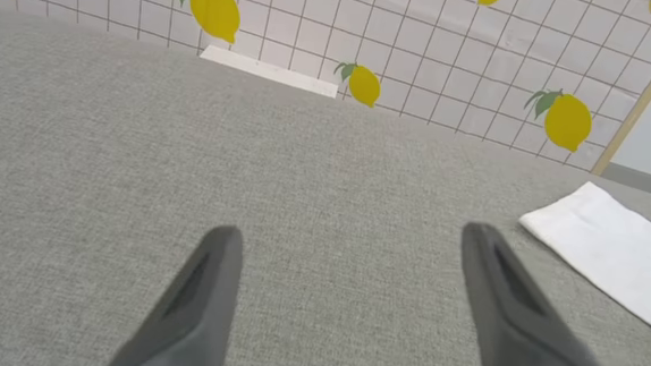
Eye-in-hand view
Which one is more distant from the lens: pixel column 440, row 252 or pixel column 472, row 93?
pixel column 472, row 93
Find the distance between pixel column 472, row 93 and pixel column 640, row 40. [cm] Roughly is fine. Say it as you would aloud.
twenty-five centimetres
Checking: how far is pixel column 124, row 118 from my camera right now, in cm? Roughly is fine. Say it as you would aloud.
twenty-nine centimetres
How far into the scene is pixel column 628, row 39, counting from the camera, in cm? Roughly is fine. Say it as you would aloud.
eighty-one centimetres
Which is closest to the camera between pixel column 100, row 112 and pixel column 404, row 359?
pixel column 404, row 359
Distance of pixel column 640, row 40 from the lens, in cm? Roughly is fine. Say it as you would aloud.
eighty-one centimetres
